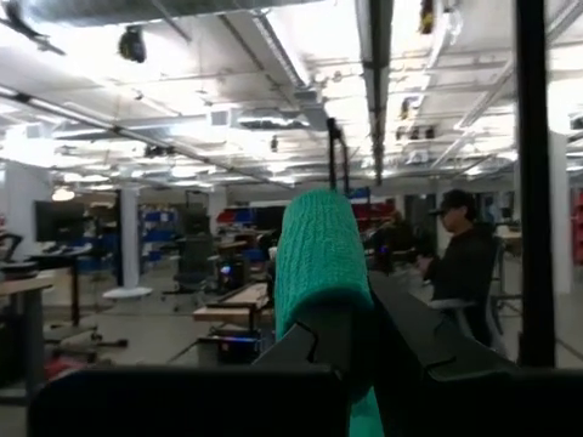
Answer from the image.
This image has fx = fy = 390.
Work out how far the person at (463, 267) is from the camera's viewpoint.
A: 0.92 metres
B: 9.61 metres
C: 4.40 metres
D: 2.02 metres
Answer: D
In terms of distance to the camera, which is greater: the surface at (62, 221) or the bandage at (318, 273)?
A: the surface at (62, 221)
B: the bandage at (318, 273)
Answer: A
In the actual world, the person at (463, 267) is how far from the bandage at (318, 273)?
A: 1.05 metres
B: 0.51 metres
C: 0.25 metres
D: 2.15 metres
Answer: D
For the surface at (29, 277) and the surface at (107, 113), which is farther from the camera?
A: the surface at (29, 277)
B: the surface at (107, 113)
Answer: B
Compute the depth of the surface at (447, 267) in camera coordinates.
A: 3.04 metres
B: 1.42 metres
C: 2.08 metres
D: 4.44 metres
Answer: C
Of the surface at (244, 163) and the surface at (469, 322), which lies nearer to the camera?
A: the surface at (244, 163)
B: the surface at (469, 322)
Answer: B
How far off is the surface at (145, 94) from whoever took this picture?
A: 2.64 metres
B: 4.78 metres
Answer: B
